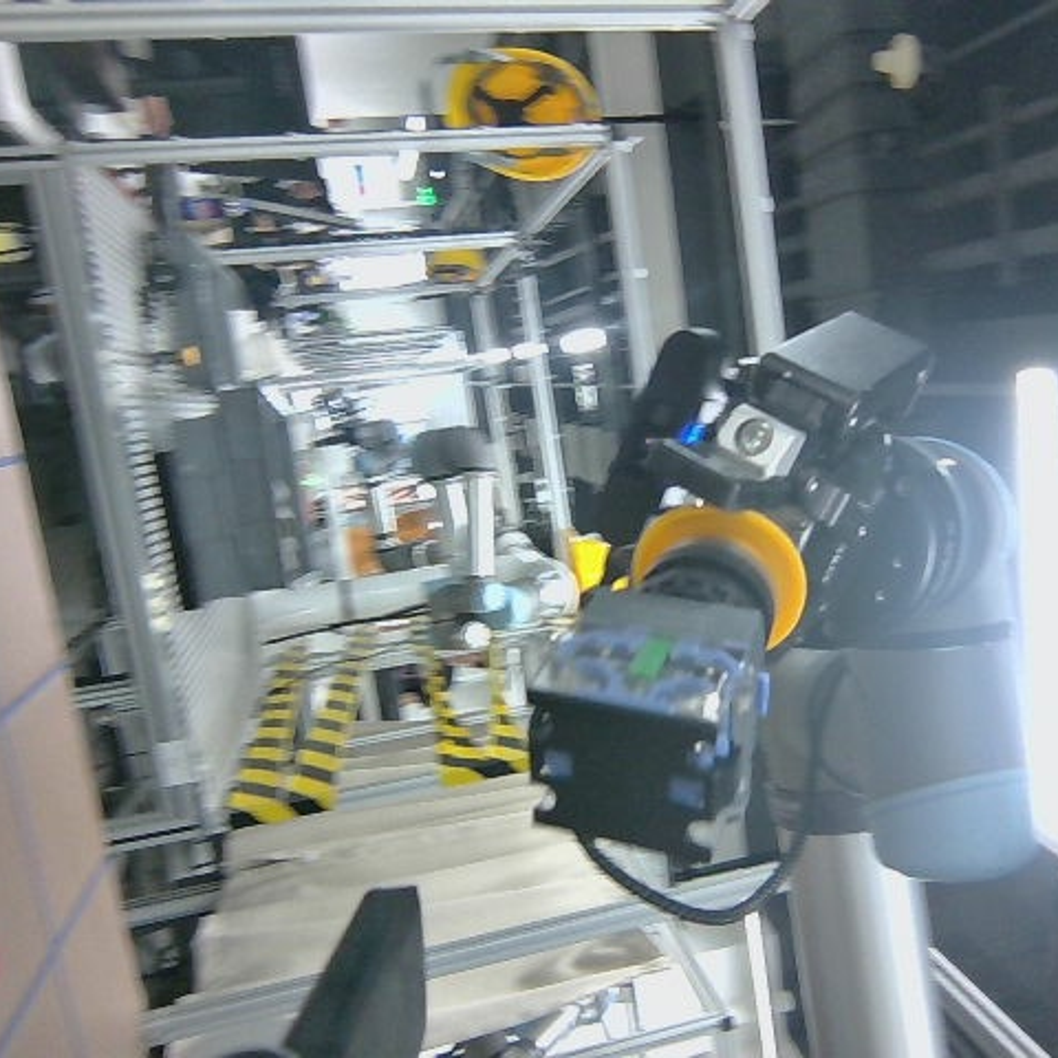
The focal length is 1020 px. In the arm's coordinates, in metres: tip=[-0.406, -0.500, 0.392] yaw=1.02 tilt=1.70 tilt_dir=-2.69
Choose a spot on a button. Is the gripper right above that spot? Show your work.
Button: at (653, 702)
Where the gripper would land: left of the image
Offset right in the image ≈ -0.070 m (as if seen from straight overhead; perspective puts the point's pixel right of the landing spot)
Offset up in the image ≈ 0.031 m
Image right, in the arm's axes = (cos(yaw), sin(yaw)) = (cos(1.02), sin(1.02)) = (0.523, 0.852)
Image up, in the arm's axes = (-sin(yaw), cos(yaw)) = (-0.852, 0.523)
Move = offset right × image right + offset up × image up = -0.070 × (0.523, 0.852) + 0.031 × (-0.852, 0.523) = (-0.063, -0.043) m
Goal = tip + move = (-0.406, -0.500) + (-0.063, -0.043) = (-0.469, -0.543) m
Length of the move = √((-0.063)² + (-0.043)²) = 0.076 m
Lined up (within 0.02 m)? 0.076 ≥ 0.02, so no
